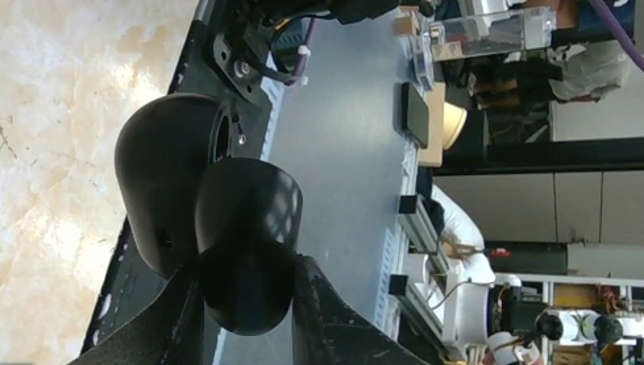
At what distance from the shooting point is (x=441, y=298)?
1.034m

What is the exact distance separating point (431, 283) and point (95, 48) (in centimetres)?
78.1

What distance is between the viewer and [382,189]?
2.563 feet

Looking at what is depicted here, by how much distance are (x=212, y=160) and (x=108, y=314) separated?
8.93 inches

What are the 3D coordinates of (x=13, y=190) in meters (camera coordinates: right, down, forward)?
(-0.146, 0.004, 0.253)

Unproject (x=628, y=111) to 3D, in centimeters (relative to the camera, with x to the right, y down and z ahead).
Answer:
(215.8, -50.2, 433.8)

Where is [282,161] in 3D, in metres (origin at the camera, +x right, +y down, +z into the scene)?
(-0.037, -0.018, 0.507)

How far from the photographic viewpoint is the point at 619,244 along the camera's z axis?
14.344 ft

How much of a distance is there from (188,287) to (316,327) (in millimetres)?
32

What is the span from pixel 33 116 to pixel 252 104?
212mm

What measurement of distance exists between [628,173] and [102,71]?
4411mm

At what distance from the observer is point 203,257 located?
11.9cm

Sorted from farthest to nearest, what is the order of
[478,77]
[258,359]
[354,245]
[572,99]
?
[478,77]
[572,99]
[354,245]
[258,359]

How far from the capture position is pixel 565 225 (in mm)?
4406

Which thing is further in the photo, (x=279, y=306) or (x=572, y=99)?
(x=572, y=99)

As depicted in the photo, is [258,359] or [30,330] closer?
[30,330]

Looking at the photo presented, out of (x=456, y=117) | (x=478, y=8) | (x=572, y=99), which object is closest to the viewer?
(x=478, y=8)

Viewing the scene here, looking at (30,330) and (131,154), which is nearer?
(131,154)

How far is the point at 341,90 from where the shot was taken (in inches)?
25.45

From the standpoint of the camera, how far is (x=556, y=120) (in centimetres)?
459.4

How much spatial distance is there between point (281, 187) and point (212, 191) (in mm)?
14

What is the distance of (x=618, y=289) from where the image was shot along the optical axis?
4.101m

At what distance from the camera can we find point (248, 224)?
114mm
